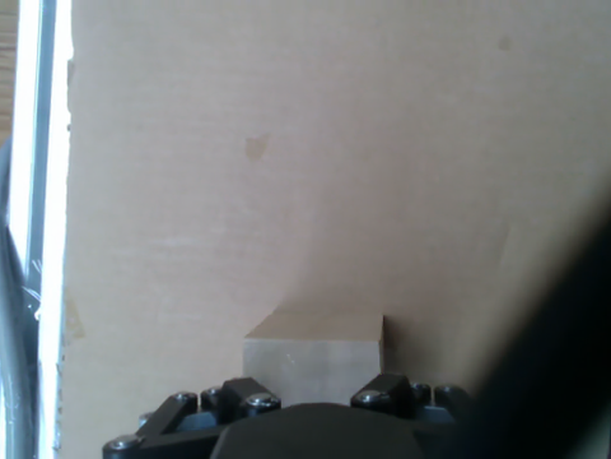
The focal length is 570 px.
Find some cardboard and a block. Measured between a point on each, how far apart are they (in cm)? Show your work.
Cardboard: at (345, 157), depth ≈ 29.4 cm
Block: at (312, 351), depth ≈ 23.5 cm
Offset across the image ≈ 8.7 cm
Depth offset = 29.4 - 23.5 = 5.9 cm
Total distance = √(offset across the image² + depth offset²) = √(8.7² + 5.9²) = 10.5 cm
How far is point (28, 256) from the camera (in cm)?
32.2
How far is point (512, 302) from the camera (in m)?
0.287
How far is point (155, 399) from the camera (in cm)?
31.1
